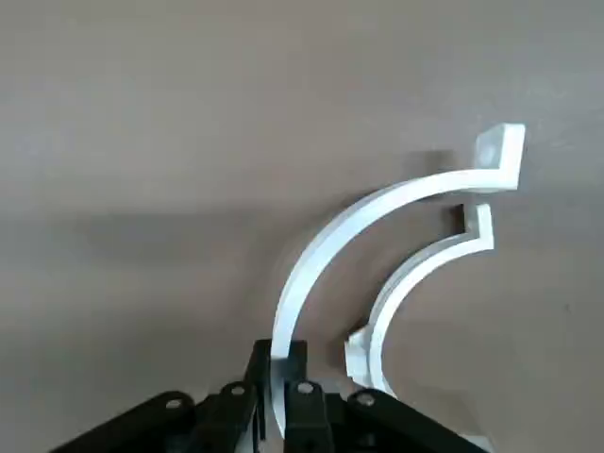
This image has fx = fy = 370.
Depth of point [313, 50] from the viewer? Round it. 18 cm
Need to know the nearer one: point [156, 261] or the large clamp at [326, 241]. the large clamp at [326, 241]
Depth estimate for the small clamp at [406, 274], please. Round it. 17 cm
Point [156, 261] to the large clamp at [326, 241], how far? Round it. 11 cm
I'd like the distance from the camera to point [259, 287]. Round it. 19 cm
